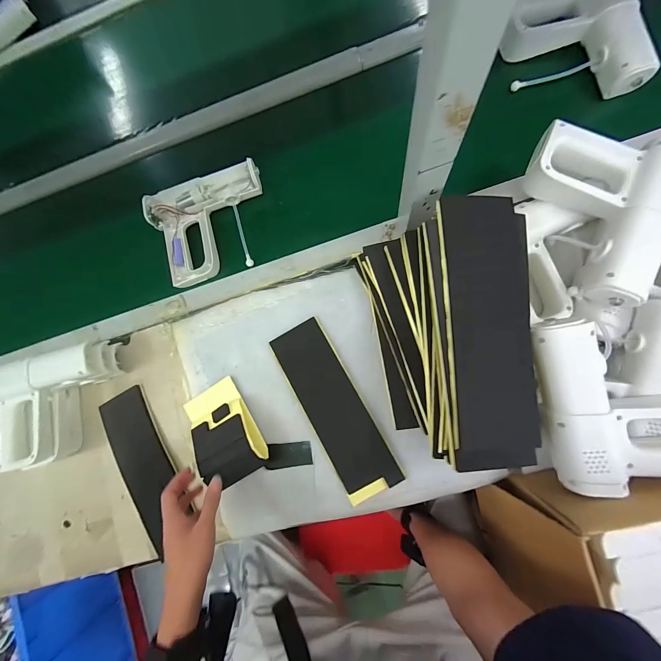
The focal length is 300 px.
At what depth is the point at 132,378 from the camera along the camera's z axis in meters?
0.571

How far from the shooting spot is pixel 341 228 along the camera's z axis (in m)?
0.736

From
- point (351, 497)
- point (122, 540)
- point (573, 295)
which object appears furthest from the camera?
point (122, 540)

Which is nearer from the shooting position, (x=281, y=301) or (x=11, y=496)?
(x=281, y=301)

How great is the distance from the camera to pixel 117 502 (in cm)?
54.7

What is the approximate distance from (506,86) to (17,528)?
123.0 cm

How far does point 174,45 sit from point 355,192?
74.6 centimetres

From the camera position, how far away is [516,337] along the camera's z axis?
362 millimetres

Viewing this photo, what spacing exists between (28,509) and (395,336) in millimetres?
784

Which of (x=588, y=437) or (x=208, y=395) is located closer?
(x=588, y=437)

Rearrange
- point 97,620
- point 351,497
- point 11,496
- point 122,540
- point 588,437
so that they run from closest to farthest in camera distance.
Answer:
point 588,437 < point 351,497 < point 122,540 < point 11,496 < point 97,620

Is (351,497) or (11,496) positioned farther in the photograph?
(11,496)

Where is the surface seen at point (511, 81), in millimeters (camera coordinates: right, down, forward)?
(314, -433, 521)

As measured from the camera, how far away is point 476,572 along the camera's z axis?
367mm

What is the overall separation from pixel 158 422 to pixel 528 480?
24.95 inches

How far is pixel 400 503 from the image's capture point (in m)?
0.477

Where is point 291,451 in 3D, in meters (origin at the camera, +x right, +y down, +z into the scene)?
(-0.068, 0.207, 0.517)

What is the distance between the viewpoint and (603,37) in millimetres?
477

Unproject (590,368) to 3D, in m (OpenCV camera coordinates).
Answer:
(0.297, 0.042, 0.345)

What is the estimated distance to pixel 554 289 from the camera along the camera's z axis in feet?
1.433

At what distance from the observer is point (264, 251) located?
2.185 feet

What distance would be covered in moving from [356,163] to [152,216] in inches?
17.39

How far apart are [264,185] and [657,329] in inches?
26.55
